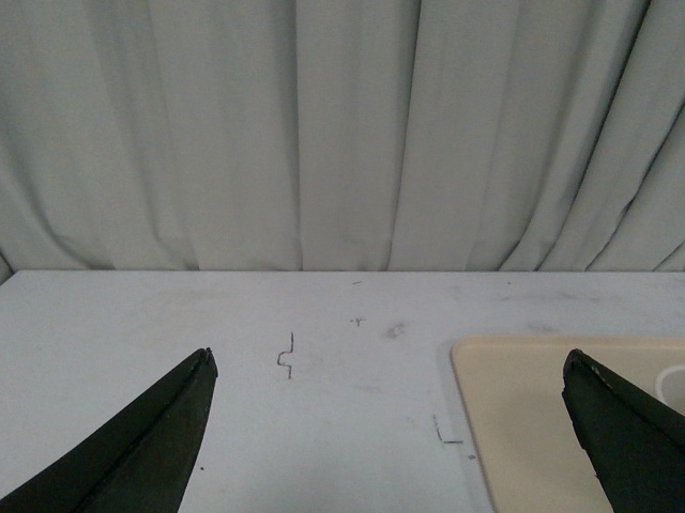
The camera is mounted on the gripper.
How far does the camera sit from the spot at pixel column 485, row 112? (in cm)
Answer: 45.1
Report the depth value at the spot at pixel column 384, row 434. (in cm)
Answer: 37.8
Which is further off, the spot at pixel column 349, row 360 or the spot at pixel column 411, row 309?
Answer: spot at pixel column 411, row 309
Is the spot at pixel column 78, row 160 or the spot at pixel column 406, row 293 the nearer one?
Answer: spot at pixel column 78, row 160
